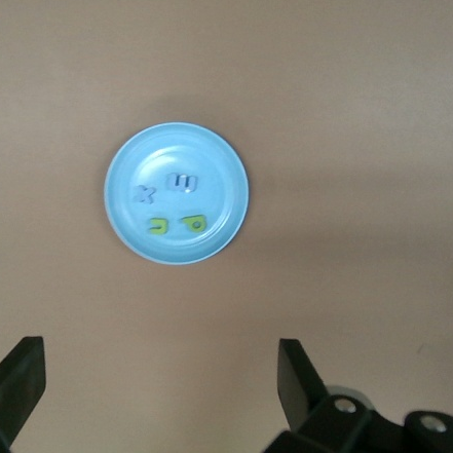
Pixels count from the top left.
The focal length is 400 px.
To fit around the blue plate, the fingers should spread 19.9cm.
